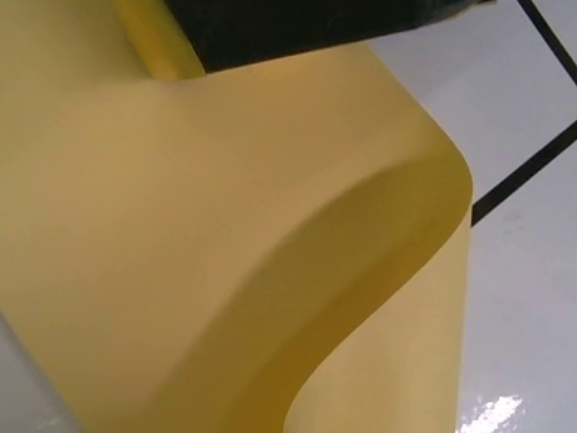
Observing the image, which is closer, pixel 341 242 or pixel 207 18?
pixel 207 18

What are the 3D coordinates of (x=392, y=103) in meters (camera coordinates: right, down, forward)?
(0.024, -0.026, 0.136)

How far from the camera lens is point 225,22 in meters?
0.081

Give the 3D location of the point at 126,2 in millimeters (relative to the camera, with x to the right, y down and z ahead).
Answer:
(-27, -35, 98)

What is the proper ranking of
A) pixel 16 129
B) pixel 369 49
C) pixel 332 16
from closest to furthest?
pixel 332 16 < pixel 16 129 < pixel 369 49

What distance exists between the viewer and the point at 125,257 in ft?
0.374

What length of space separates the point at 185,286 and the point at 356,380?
4.0cm

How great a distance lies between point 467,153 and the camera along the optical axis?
140 mm

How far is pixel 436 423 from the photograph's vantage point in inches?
4.16

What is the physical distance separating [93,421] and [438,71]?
4.32 inches

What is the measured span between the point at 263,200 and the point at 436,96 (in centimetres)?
5.1

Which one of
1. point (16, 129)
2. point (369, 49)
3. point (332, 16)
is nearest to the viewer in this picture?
point (332, 16)

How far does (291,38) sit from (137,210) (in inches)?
2.15

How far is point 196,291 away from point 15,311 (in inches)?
1.35

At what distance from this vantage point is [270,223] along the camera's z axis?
0.402 feet

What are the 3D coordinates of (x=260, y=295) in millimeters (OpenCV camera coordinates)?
(-6, 16, 119)

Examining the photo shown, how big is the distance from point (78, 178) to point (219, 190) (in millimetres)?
28

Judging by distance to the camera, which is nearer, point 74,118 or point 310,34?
point 310,34

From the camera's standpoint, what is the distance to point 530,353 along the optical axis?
5.26 inches

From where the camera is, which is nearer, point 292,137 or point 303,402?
point 303,402

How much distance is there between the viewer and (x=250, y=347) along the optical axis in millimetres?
115

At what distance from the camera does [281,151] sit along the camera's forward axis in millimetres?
127

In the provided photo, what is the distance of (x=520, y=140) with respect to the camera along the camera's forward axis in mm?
145
